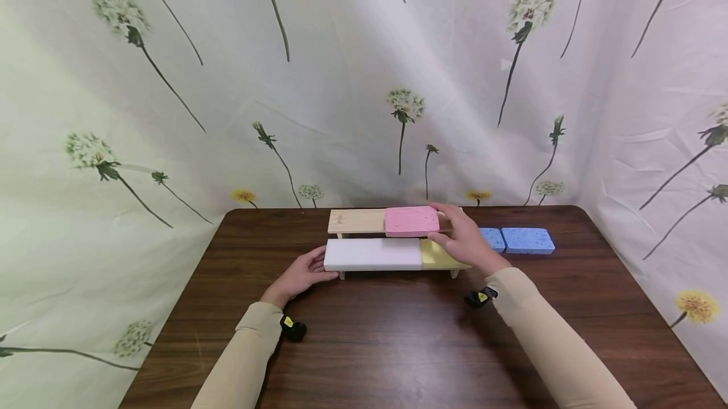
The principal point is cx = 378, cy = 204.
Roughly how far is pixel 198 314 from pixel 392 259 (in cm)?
42.8

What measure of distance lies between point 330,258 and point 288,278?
92 millimetres

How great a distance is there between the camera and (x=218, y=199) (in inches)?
27.46

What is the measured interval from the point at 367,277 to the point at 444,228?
214mm

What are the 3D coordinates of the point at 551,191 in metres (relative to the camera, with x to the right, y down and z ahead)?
(0.456, -0.037, 0.717)

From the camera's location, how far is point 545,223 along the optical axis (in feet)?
2.308

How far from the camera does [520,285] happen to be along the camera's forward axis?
42.2 centimetres

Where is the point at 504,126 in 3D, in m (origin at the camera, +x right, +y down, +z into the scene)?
(0.258, -0.177, 0.554)

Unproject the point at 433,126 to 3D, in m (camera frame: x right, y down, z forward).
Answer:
(0.103, -0.161, 0.507)

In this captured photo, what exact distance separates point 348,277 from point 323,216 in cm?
22.0

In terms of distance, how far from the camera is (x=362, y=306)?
56.8 cm

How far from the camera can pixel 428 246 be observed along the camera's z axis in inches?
22.80

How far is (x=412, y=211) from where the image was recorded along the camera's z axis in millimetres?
545

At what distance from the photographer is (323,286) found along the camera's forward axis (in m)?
0.600

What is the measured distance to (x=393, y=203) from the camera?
0.760 meters

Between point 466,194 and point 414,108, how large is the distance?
1.105 ft

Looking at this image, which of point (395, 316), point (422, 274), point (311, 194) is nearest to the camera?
point (395, 316)

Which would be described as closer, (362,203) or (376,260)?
(376,260)

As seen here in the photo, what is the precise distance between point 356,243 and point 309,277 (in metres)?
0.121

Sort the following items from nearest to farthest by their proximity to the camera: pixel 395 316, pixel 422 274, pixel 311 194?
pixel 395 316
pixel 422 274
pixel 311 194

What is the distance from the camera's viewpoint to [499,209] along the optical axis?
30.04 inches

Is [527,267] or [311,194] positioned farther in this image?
[311,194]

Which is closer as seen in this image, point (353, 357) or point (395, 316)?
point (353, 357)
